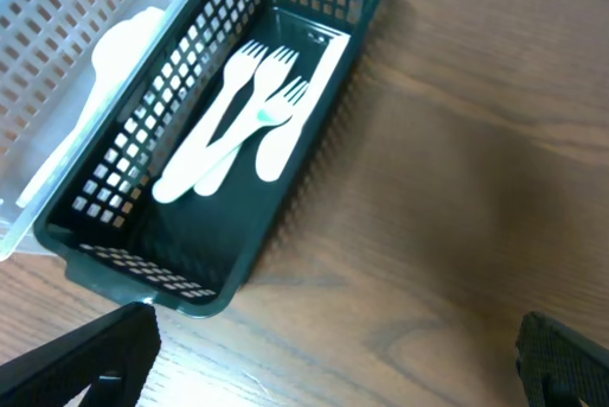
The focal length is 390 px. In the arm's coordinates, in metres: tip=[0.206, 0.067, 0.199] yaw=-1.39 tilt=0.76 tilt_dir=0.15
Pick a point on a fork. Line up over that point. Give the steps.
Fork: pixel (244, 62)
Spot straight below the gripper: (326, 331)
Gap right in the picture ≈ -0.078 m
Gap up in the picture ≈ 0.229 m
Picture right, in the arm's axes = (cos(yaw), sin(yaw)) = (cos(-1.39), sin(-1.39)) = (0.180, -0.984)
Picture up, in the arm's axes = (-sin(yaw), cos(yaw)) = (0.984, 0.180)
Move = gap right * picture right + gap up * picture up = -0.078 * (0.180, -0.984) + 0.229 * (0.984, 0.180) = (0.211, 0.118) m
Target = tip + move = (0.206, 0.067) + (0.211, 0.118) = (0.417, 0.185) m
Distance to move = sqrt(0.211^2 + 0.118^2) = 0.242 m
Lined up already (within 0.02 m)? 0.242 >= 0.02, so no
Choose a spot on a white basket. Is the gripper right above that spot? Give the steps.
White basket: pixel (33, 32)
Spot straight below the gripper: (326, 331)
Gap right in the picture ≈ -0.234 m
Gap up in the picture ≈ 0.219 m
Picture right, in the arm's axes = (cos(yaw), sin(yaw)) = (cos(-1.39), sin(-1.39)) = (0.180, -0.984)
Picture up, in the arm's axes = (-sin(yaw), cos(yaw)) = (0.984, 0.180)
Move = gap right * picture right + gap up * picture up = -0.234 * (0.180, -0.984) + 0.219 * (0.984, 0.180) = (0.173, 0.270) m
Target = tip + move = (0.206, 0.067) + (0.173, 0.270) = (0.379, 0.337) m
Distance to move = sqrt(0.173^2 + 0.270^2) = 0.321 m
Lined up (within 0.02 m)? 0.321 >= 0.02, so no
